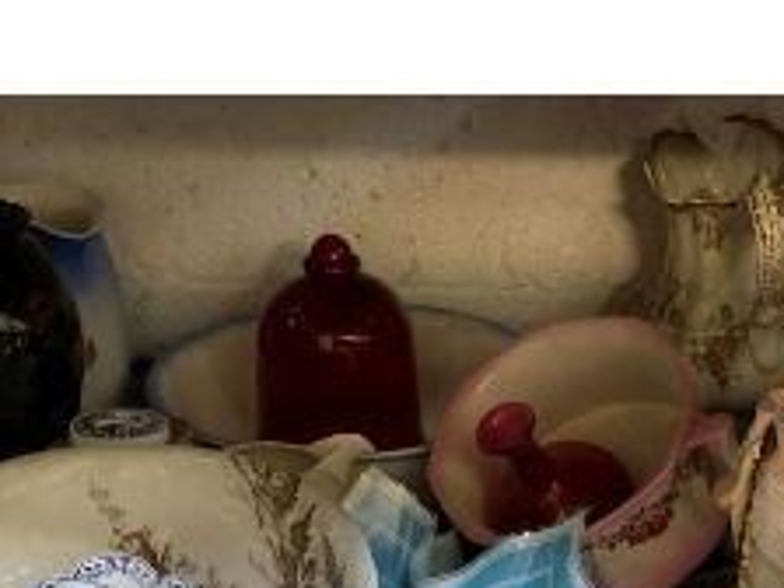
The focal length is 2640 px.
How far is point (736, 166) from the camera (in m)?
2.189
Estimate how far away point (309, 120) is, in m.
2.350
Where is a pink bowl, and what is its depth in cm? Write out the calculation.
Pixel: (607, 414)
Opposite edges: (477, 369), (722, 530)
Span in pixels = sqrt((722 - 477)^2 + (530 - 369)^2) = 293 px
Physical span ≈ 23.7 cm
Depth = focal length * physical span / span in pixels = 2640 * 23.7 / 293 = 213.5 cm
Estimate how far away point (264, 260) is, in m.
2.435
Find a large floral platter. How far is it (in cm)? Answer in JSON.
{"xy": [54, 526], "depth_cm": 202.1}
